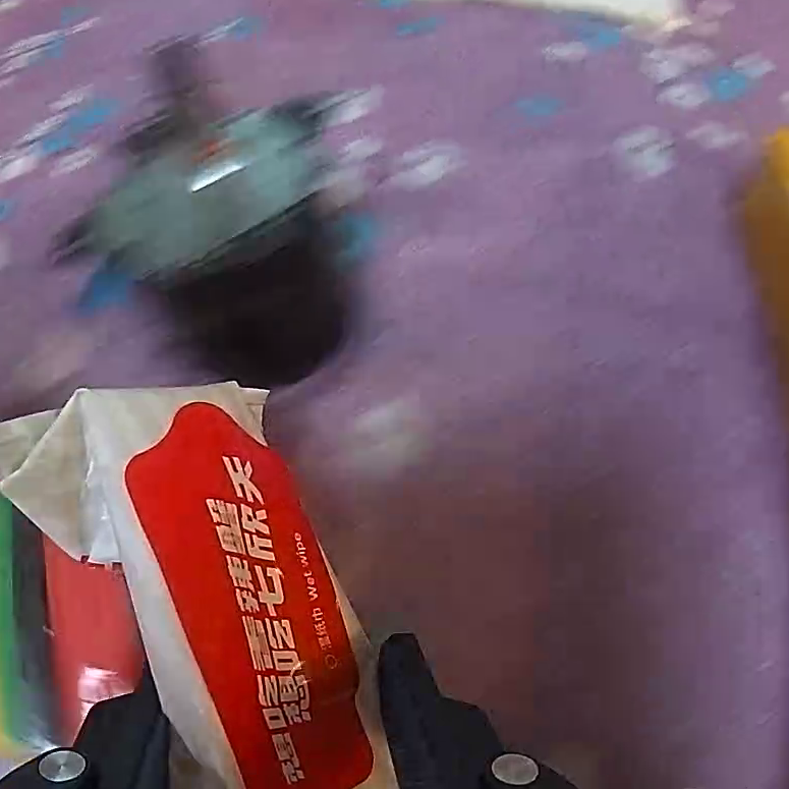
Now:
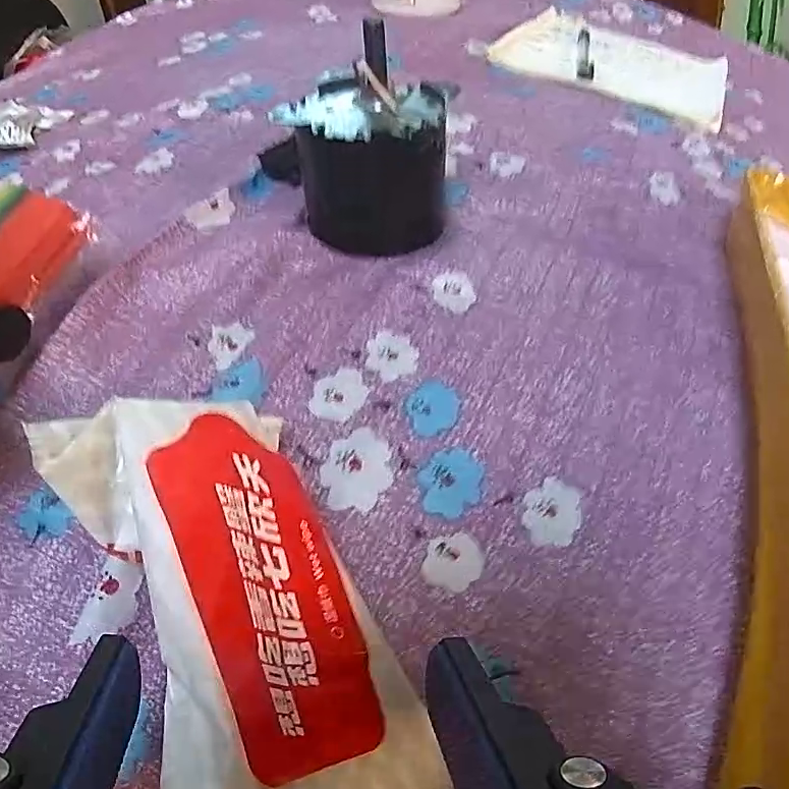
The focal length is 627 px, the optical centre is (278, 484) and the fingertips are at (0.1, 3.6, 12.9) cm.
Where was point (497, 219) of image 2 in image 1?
[435, 268]
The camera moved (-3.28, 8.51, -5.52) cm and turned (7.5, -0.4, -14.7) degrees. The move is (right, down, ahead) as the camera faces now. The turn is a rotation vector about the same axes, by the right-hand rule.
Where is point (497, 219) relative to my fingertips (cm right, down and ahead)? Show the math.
Match in image 1: (435, 268)
Lens distortion: too large to triangulate
Depth by eye ≈ 23.6 cm
Right of the camera ≈ 9.2 cm
Down from the camera ≈ -11.2 cm
From the fingertips = (right, down, depth) - fingertips = (9.2, -11.2, 23.6) - (0.1, 3.6, 12.9) = (9.1, -14.8, 10.7) cm
Between the fingers? no
